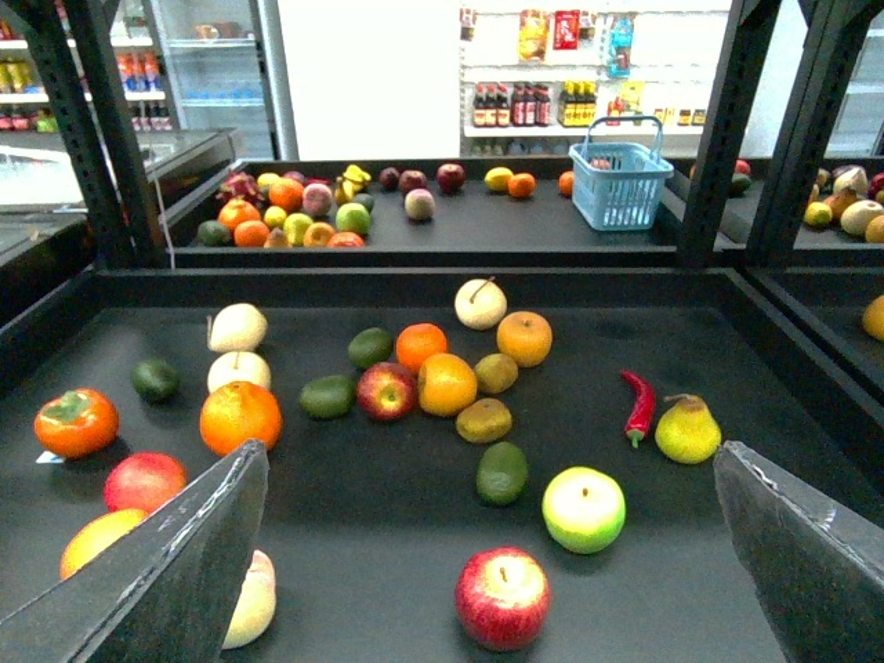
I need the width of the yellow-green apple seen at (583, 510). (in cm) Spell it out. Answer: eight centimetres
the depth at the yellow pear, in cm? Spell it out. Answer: sixty-five centimetres
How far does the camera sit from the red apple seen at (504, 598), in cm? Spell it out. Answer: forty-five centimetres
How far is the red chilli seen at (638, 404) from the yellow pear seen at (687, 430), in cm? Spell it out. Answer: ten centimetres
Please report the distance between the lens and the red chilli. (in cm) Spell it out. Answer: seventy-five centimetres
